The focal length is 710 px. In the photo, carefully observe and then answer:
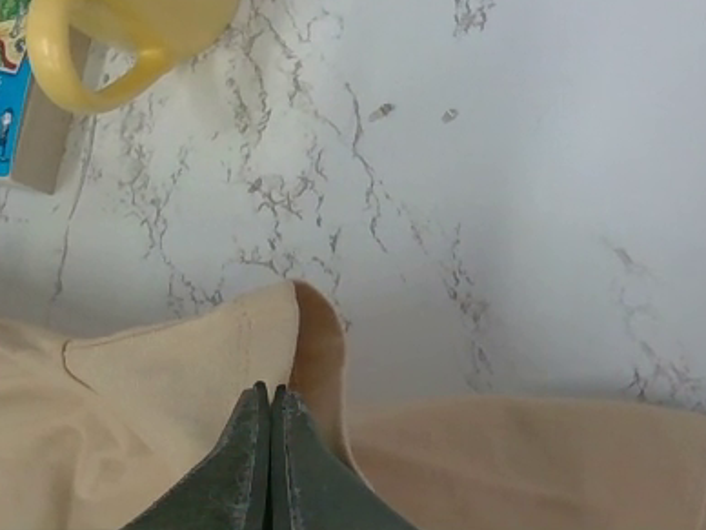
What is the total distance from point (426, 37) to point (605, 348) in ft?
0.446

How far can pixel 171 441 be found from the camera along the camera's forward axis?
0.263m

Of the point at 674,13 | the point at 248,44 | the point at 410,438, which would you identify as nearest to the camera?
the point at 410,438

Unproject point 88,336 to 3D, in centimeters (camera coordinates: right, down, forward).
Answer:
(-11.2, 3.0, 29.0)

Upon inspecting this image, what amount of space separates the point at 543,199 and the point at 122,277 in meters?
0.170

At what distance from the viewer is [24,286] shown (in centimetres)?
29.9

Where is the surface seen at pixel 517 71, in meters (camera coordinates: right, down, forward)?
(0.061, -0.072, 0.280)

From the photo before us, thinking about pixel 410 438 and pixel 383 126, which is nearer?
pixel 410 438

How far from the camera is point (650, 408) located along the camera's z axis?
248 millimetres

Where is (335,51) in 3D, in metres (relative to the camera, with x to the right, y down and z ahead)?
(-0.007, -0.085, 0.293)

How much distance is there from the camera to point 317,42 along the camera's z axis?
295 mm

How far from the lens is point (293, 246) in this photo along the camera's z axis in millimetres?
283

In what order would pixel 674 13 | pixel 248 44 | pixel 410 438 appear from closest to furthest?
pixel 410 438
pixel 674 13
pixel 248 44

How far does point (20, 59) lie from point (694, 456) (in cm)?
29.2

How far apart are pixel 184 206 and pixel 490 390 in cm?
14.2

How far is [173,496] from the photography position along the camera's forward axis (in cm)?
8.9

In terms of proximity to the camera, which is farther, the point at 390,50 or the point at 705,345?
the point at 390,50

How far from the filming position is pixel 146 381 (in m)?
0.260

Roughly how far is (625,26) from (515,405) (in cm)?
14.5

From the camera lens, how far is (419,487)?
25.2 centimetres

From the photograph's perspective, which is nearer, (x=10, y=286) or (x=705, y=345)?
(x=705, y=345)

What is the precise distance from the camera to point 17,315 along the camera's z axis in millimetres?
297

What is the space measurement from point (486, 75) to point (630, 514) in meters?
0.166
